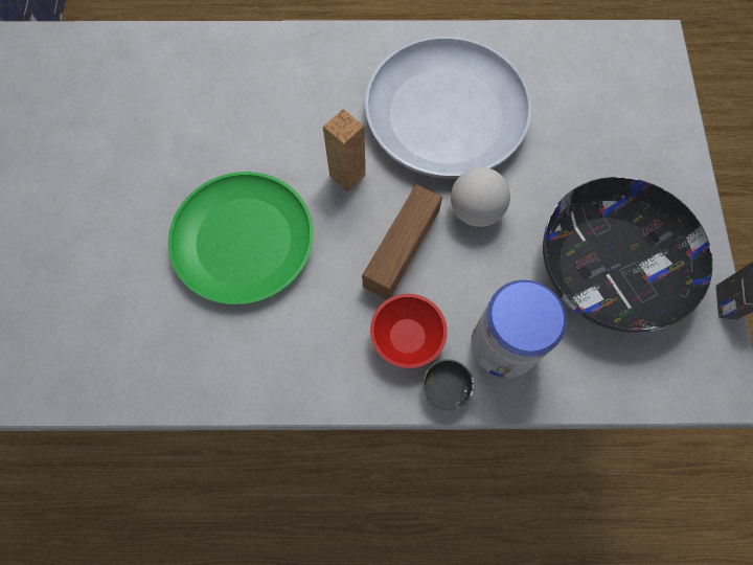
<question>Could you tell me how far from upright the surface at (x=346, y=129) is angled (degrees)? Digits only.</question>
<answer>90</answer>
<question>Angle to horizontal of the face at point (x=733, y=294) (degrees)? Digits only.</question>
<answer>90</answer>
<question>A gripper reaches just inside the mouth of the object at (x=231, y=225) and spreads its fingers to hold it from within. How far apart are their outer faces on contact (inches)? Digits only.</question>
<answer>6.2</answer>
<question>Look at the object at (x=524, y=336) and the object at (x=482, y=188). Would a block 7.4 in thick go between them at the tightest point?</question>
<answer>No.</answer>
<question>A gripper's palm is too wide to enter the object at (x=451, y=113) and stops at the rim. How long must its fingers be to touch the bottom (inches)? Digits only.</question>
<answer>0.9</answer>
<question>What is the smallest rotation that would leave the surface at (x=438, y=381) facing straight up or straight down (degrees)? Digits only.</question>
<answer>0</answer>
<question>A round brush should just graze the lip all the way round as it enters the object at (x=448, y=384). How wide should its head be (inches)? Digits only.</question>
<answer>1.9</answer>
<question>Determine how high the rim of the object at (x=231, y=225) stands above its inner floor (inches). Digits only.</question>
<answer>0.6</answer>
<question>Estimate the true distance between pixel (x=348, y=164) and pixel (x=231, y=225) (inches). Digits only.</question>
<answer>6.2</answer>
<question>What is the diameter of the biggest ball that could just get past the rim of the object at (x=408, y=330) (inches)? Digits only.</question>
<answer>2.9</answer>
